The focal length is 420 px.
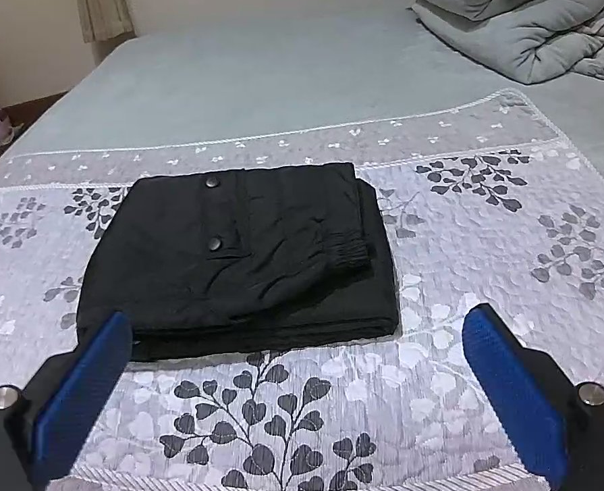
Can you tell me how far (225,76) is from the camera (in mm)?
1067

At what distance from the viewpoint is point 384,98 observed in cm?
84.8

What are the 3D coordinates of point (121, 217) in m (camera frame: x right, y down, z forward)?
(-0.216, -0.030, 0.465)

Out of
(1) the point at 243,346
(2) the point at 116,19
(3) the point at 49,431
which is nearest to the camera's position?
(3) the point at 49,431

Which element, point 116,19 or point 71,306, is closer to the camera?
point 71,306

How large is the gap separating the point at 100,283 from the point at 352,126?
552 mm

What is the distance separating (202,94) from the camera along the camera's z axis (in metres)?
0.990

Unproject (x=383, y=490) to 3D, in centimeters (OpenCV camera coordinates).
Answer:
(6.7, 20.7, 29.9)

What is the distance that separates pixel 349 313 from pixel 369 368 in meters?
0.058

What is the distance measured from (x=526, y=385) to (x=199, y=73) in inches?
47.37

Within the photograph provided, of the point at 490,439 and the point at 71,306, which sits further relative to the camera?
the point at 71,306

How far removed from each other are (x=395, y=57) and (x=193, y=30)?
2.983 ft

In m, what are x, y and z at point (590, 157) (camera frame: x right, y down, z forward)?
(0.490, -0.132, 0.566)

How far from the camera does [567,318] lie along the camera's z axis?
37.5 cm

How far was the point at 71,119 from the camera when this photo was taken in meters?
0.980

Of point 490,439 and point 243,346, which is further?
point 243,346

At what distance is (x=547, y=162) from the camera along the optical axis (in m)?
0.577

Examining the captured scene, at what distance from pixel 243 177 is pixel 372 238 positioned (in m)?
0.170

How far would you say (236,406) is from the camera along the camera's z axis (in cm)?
37.0

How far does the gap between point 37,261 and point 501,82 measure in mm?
1010

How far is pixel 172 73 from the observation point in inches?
44.71

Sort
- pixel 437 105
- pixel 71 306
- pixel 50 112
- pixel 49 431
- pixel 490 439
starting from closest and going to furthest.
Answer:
pixel 49 431 < pixel 490 439 < pixel 71 306 < pixel 437 105 < pixel 50 112

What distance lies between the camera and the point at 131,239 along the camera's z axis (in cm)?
43.7
